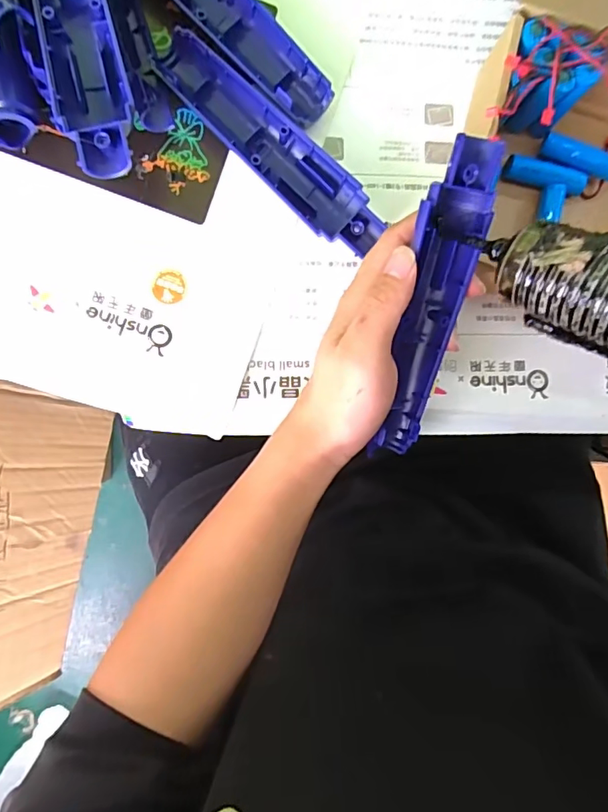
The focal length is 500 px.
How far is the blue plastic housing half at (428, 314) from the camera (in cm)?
26.4
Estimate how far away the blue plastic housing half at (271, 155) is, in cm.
30.4
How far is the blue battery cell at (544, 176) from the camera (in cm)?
31.8
